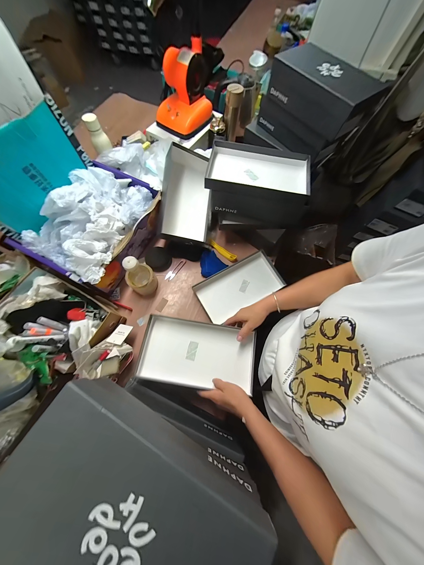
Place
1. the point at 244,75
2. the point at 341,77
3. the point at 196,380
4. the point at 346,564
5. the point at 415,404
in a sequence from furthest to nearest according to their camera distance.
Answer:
the point at 244,75 > the point at 341,77 > the point at 196,380 > the point at 346,564 > the point at 415,404

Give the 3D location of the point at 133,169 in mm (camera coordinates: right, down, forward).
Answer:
(-308, -444, 728)

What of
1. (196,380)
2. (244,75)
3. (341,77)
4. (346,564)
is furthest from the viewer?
(244,75)

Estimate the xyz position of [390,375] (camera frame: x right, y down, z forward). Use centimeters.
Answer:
(17.3, 9.0, 17.9)

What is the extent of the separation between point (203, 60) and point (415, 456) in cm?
115.1

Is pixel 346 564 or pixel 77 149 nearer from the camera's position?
pixel 346 564

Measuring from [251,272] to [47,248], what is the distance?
0.654m

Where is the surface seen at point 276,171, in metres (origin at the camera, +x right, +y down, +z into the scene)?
(0.218, -0.374, 0.621)

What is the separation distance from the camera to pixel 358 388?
201 millimetres

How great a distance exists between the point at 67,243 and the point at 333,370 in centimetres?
62.5

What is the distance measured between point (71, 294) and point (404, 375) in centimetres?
75.4

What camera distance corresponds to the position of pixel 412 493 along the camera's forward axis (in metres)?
0.141

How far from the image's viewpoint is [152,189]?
0.643 meters

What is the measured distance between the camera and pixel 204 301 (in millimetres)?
646

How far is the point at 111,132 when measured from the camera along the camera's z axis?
1.027 meters

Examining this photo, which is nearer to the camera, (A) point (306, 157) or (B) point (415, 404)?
(B) point (415, 404)

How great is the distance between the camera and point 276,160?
1.942 ft

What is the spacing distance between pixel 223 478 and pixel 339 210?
129.5 centimetres

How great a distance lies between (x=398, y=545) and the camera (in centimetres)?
14.4

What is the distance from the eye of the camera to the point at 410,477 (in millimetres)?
145

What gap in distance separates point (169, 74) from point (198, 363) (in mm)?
1037

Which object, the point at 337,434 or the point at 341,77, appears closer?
the point at 337,434

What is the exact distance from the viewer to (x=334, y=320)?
25.4cm
